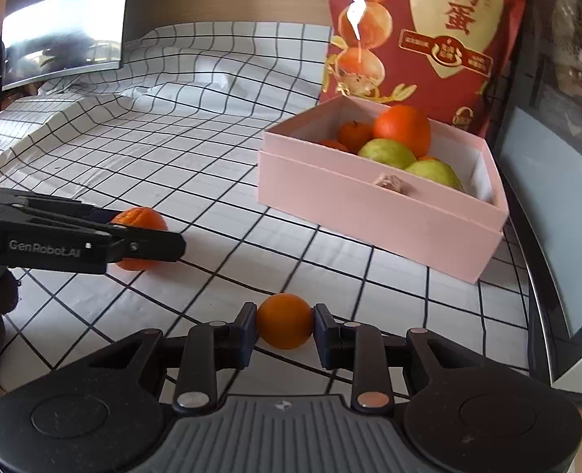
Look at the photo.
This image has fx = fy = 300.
[request] Say which is nearer to the lens: the dark monitor located at 62,23 or the spot at pixel 350,223.
[reply] spot at pixel 350,223
[request] Measure how far the pink box located at 378,207 and the spot at pixel 421,322 are from each other. Answer in mm.
[reply] 87
[request] What's the spatial distance between the spot at pixel 322,125 and the dark monitor located at 62,23? Answer in mm.
[reply] 672
